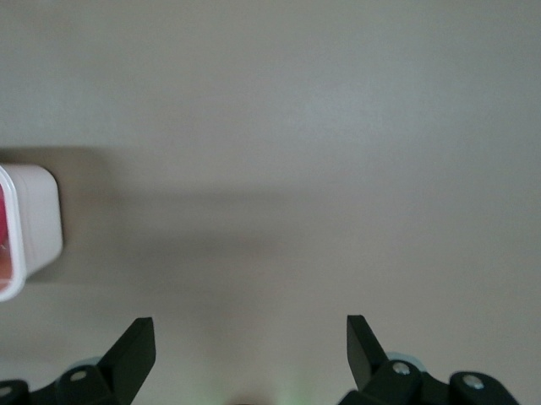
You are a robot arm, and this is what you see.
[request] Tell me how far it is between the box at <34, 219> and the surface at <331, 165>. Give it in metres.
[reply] roughly 0.523 m
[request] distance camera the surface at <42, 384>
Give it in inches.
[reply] About 28.4 in.
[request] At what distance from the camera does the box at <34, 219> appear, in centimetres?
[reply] Its depth is about 54.8 cm.
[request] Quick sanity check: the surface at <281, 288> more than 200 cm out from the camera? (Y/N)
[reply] N
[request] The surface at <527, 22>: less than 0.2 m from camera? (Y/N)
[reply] N
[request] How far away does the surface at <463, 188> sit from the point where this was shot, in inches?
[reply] Around 23.2 in.
